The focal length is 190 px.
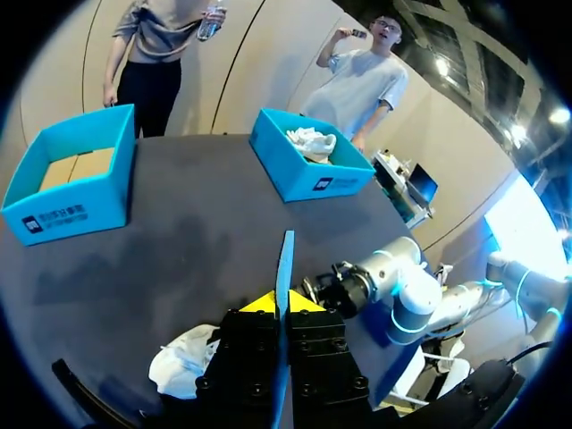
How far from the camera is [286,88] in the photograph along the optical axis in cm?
156.5

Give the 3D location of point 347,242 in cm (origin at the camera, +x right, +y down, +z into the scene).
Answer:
(19.1, 7.1, 54.7)

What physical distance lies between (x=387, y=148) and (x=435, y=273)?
5.796 feet

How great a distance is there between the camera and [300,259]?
43.9 centimetres

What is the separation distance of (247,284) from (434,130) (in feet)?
8.283

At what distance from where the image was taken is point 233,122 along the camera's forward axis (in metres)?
1.640

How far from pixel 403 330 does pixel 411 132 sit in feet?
8.071

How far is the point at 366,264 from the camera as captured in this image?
1.152 feet

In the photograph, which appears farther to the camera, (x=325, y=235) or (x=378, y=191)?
(x=378, y=191)

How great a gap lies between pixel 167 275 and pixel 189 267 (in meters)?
0.046

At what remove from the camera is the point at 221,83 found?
3.982 ft

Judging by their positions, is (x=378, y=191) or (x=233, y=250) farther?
(x=378, y=191)

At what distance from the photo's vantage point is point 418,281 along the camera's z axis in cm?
30.3

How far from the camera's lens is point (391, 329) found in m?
0.331

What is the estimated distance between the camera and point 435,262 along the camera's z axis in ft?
5.272

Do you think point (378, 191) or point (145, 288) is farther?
point (378, 191)

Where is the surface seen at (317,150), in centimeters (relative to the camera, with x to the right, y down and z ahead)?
(12.6, -25.5, 66.6)

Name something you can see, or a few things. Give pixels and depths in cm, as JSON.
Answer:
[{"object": "blue insole", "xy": [286, 268], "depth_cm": 11.9}]
